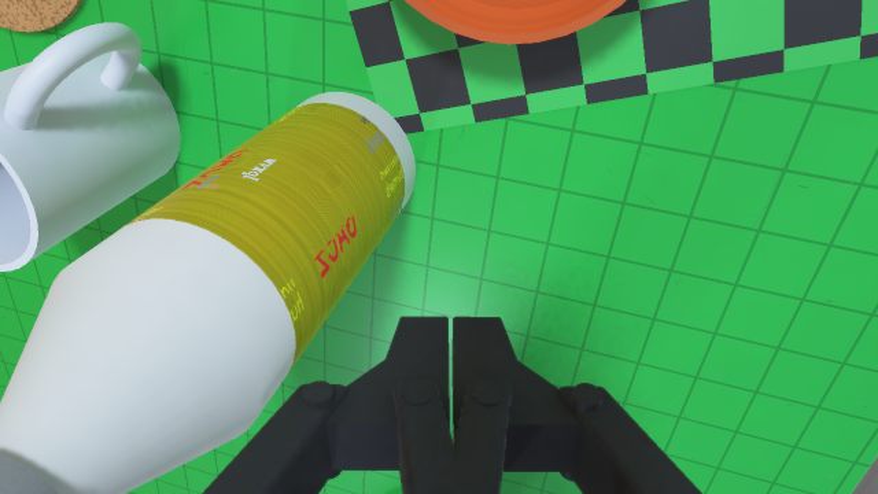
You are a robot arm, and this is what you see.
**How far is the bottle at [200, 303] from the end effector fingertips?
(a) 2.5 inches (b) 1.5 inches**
(a) 2.5 inches

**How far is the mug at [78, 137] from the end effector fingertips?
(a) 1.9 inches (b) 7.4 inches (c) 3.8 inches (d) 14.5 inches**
(b) 7.4 inches

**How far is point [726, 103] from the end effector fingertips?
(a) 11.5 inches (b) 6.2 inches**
(b) 6.2 inches

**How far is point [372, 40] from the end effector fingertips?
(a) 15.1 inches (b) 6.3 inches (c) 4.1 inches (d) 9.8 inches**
(b) 6.3 inches

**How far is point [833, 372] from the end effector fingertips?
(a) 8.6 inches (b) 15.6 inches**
(a) 8.6 inches

